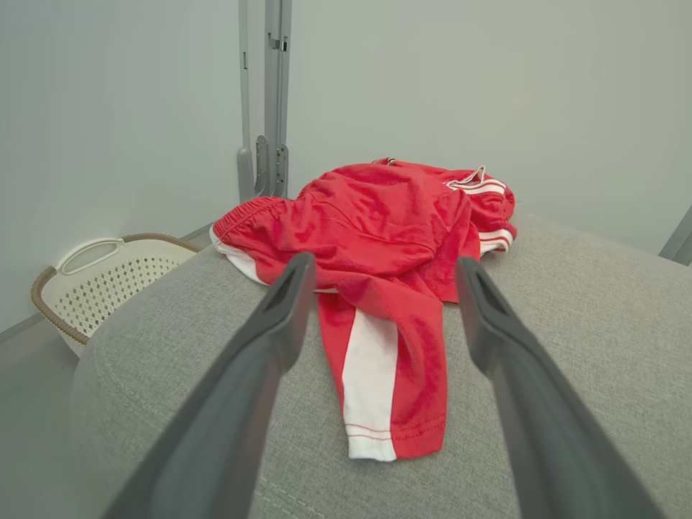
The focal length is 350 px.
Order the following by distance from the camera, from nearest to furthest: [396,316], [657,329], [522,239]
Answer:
1. [396,316]
2. [657,329]
3. [522,239]

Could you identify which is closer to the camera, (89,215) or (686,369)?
(686,369)

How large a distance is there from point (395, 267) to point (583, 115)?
2.023 ft

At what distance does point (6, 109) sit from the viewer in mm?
462

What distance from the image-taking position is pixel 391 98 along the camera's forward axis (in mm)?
771

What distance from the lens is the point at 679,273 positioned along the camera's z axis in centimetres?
39.0

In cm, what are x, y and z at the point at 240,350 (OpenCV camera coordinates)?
(-2.2, 1.9, 7.5)

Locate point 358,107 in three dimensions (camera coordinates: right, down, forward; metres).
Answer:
(0.029, -0.357, 0.815)

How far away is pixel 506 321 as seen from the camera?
0.249 ft

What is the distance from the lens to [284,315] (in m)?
0.083

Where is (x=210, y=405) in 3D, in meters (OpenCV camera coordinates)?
(-0.024, 0.026, 0.065)

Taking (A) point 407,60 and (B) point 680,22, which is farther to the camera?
(A) point 407,60

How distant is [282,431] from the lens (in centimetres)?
21.9

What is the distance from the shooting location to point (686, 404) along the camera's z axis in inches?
9.09

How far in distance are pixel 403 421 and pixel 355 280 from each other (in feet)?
0.309

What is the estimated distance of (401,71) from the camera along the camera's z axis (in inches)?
28.95

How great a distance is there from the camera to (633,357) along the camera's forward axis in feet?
0.861

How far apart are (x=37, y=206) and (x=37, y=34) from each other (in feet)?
0.771

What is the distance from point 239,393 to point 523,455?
0.052m

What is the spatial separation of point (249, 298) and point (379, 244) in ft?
0.371

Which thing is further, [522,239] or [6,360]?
[6,360]

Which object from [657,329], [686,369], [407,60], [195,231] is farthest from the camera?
[195,231]

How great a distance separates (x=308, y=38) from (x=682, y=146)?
0.790 m
